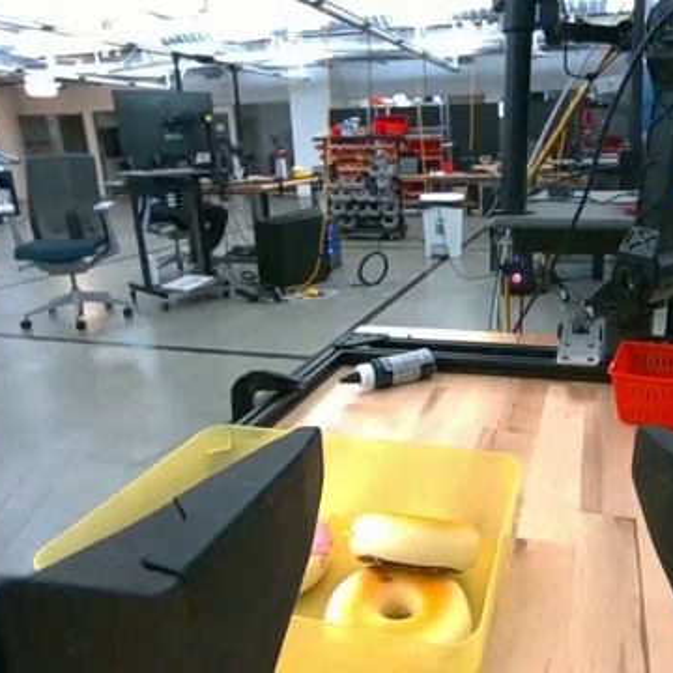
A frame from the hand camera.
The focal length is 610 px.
the orange doughnut @ 408,604 distance from fingertips ... 27.1 centimetres.
the yellow bin @ 399,477 distance from fingertips ... 36.6 centimetres.
